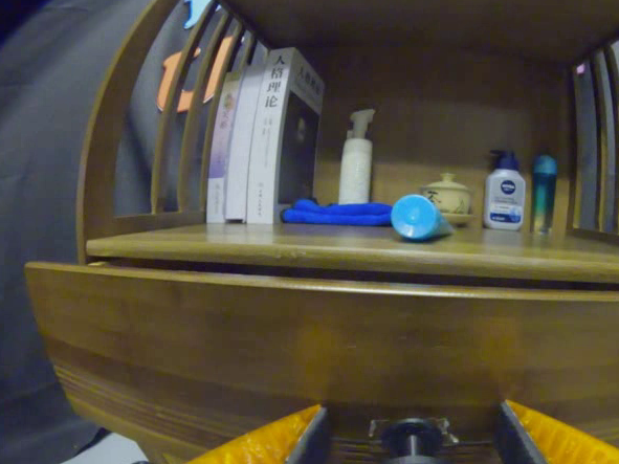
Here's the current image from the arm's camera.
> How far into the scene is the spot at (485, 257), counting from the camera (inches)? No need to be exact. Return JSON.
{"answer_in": 6}
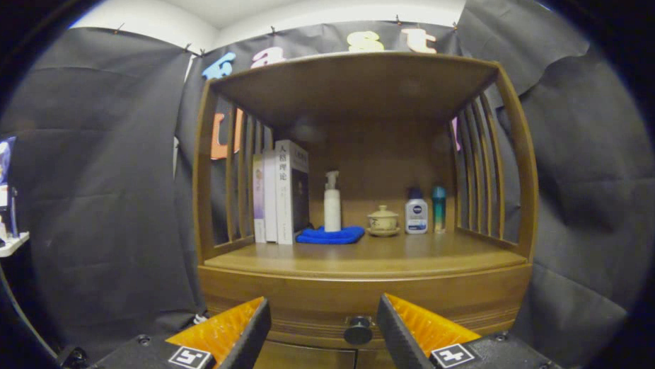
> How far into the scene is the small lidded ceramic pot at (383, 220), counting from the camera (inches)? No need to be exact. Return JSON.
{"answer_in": 21}
